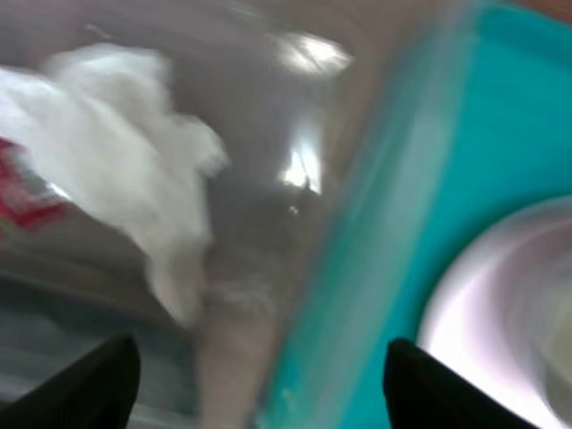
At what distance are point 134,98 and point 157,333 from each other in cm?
14.0

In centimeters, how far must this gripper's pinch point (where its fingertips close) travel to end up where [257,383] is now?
16.4

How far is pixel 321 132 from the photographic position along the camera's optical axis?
0.727 feet

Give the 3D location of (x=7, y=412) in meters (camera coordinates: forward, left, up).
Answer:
(0.055, 0.042, -0.030)

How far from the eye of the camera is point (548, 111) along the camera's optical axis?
0.747 ft

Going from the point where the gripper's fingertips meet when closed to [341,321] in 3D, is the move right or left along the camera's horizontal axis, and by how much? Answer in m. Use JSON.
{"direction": "right", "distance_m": 0.039}

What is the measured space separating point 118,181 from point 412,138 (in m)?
0.160

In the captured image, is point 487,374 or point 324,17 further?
point 487,374

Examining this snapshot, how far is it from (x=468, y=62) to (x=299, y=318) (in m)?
0.175

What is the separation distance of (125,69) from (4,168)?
0.071 meters

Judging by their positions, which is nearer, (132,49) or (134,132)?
(134,132)

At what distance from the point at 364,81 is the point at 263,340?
6.42 inches

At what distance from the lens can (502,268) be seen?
0.234 metres

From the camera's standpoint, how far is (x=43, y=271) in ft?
0.729

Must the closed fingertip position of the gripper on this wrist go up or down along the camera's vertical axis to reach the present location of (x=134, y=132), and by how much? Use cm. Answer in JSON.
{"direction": "up", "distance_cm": 7.1}

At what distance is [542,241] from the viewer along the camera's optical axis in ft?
0.771

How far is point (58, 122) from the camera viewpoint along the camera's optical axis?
163mm

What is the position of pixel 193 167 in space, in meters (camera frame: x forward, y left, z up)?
(0.193, 0.047, 0.024)

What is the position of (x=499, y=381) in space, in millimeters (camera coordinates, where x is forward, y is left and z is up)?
(244, -131, -103)

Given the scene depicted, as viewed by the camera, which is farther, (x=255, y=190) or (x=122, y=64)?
(x=255, y=190)

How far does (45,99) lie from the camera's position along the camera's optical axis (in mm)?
161

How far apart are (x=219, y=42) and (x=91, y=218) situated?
12.5cm

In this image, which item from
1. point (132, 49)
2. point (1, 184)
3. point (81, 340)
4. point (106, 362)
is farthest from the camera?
point (81, 340)

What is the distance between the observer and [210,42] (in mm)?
211

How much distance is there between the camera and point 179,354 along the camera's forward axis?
23.5 centimetres

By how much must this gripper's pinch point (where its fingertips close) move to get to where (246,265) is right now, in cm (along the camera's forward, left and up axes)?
(13.5, 1.7, 0.4)

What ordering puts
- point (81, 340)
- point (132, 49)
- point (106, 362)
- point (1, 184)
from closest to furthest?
point (106, 362) < point (1, 184) < point (132, 49) < point (81, 340)
